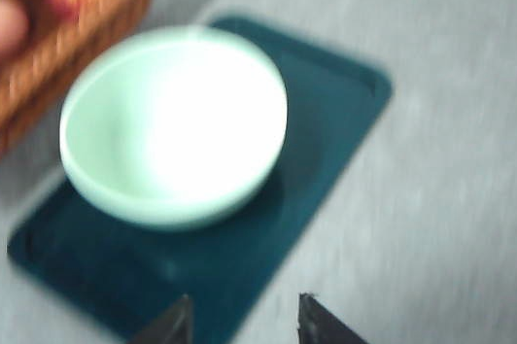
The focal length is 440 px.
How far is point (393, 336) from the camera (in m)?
0.25
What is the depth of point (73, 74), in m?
0.35
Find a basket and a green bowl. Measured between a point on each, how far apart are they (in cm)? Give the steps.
Basket: at (28, 84), depth ≈ 28.8 cm
Green bowl: at (173, 122), depth ≈ 31.3 cm
Difference in the image plane ≈ 9.2 cm
Depth difference = 31.3 − 28.8 = 2.5 cm
Straight-line distance = √(difference in the image plane² + depth difference²) = √(9.2² + 2.5²) = 9.5 cm
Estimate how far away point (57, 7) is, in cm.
34.4
